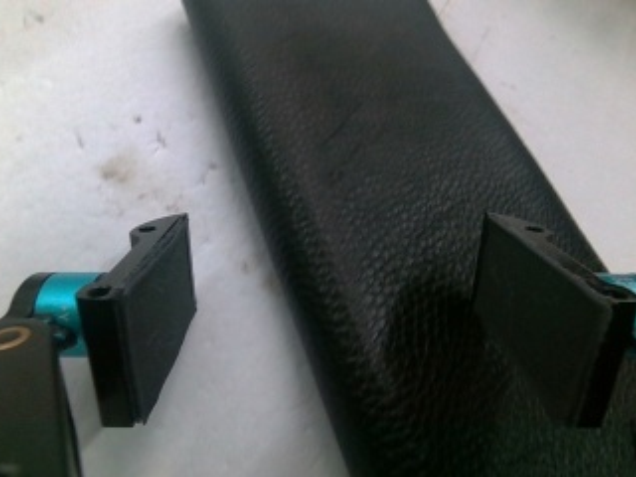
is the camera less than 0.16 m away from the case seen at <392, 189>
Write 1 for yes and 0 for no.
1

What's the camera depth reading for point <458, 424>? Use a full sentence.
Point <458, 424> has a depth from the camera of 0.084 m.

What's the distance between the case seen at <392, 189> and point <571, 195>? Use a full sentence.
distance from the case seen at <392, 189> to point <571, 195> is roughly 0.102 m

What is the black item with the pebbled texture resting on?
It is resting on a white surface with some dark marks.

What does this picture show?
A long black object with a leather-like textured surface lies on a scuffed white surface, with a gripper's two dark jaws in the foreground.

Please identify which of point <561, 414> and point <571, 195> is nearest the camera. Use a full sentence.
Of point <561, 414> and point <571, 195>, the one in front from the camera's view is point <561, 414>.

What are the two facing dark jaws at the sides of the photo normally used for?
Gripping and holding objects

